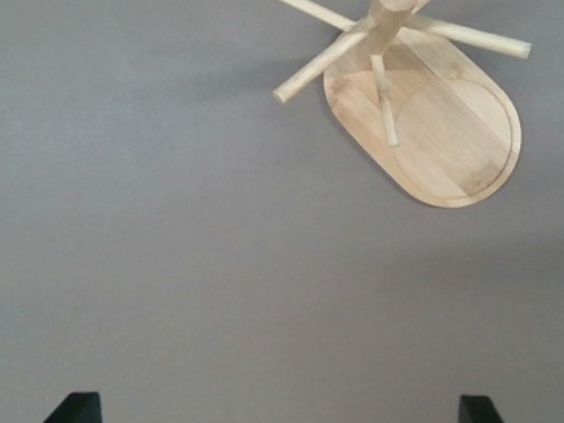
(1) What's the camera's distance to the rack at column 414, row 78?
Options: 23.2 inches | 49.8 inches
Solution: 23.2 inches
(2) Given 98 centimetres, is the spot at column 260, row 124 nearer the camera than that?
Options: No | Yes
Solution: Yes
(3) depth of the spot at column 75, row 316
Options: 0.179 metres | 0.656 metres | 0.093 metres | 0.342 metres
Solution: 0.656 metres
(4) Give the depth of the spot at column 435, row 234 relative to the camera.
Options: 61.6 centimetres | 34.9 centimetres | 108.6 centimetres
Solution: 61.6 centimetres
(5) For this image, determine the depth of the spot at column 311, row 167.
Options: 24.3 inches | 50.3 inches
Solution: 24.3 inches
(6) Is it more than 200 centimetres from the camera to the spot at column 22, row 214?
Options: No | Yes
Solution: No
